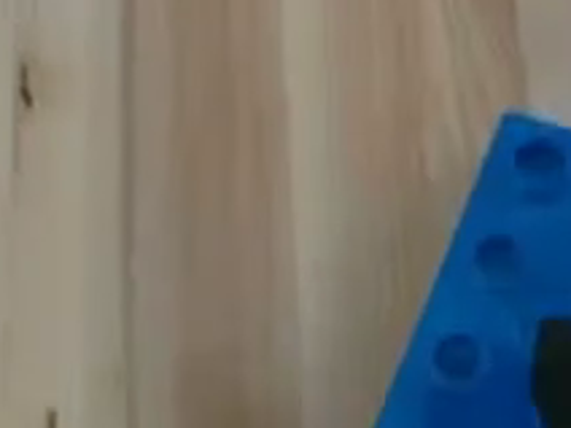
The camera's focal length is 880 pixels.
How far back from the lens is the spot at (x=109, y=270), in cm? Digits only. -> 17.0
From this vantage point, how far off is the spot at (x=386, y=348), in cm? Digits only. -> 15.7
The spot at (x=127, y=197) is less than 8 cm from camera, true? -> no
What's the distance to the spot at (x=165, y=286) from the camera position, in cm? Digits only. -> 16.7
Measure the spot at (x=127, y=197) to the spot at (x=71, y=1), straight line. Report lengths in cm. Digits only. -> 4.9
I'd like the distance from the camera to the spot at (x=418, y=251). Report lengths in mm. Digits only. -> 160
